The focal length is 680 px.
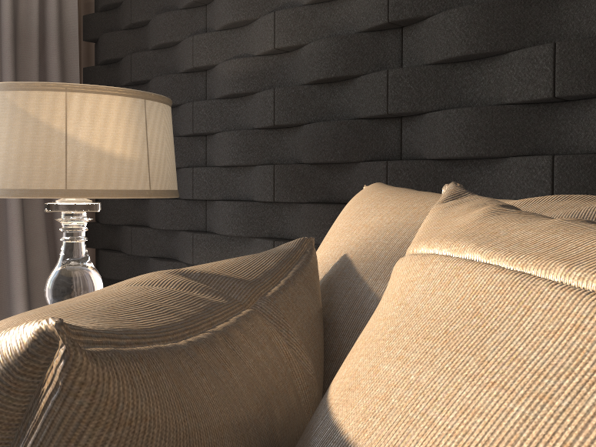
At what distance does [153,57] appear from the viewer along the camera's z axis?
2297 mm

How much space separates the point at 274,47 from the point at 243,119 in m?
0.26

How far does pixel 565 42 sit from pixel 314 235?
2.49 ft

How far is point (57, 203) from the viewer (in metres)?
1.52

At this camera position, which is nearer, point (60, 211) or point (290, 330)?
point (290, 330)

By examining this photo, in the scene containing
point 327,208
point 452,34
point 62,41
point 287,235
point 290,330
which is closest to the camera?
point 290,330

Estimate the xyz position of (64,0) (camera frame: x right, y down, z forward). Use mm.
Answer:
(-910, -877, 2716)

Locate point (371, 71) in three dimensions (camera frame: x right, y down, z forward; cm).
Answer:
(17, -35, 153)

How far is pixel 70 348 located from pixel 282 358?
1.00 ft

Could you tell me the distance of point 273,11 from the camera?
182 centimetres

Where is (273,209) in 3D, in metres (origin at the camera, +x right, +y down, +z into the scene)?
(-0.07, -0.04, 1.84)

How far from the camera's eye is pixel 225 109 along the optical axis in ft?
6.52

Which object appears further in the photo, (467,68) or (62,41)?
(62,41)

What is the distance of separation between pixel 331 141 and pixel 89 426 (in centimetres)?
141

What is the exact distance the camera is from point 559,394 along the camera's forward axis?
0.23m

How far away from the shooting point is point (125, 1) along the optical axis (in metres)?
2.40

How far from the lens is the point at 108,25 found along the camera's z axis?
2.57m

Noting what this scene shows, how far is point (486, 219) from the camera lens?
0.42 m

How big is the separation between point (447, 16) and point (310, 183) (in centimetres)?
56

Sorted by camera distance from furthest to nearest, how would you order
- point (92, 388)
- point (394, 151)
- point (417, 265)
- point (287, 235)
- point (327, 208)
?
point (287, 235)
point (327, 208)
point (394, 151)
point (417, 265)
point (92, 388)

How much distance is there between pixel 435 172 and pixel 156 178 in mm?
598

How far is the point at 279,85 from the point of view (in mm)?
1814

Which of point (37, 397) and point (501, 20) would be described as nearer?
point (37, 397)
